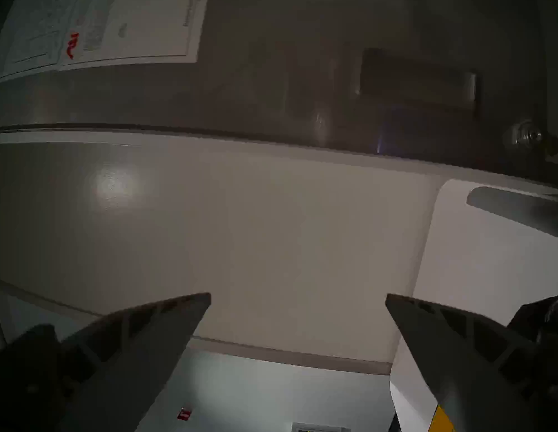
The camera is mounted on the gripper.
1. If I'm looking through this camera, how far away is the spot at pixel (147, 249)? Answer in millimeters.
Roughly 612 millimetres
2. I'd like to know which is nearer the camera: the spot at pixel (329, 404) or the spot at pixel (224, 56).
The spot at pixel (224, 56)
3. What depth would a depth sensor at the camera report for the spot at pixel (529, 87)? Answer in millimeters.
Roughly 158 millimetres
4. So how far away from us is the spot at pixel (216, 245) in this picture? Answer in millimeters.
Roughly 587 millimetres
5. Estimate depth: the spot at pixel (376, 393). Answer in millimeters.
Roughly 2480 millimetres
